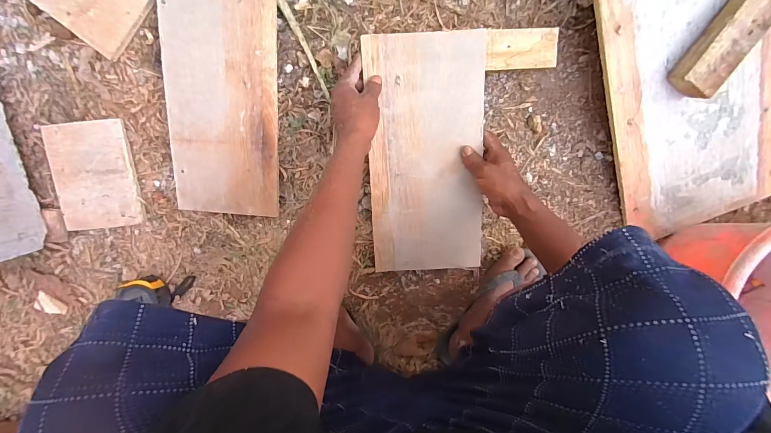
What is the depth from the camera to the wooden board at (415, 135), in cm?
54.5
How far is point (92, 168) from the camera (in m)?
0.571
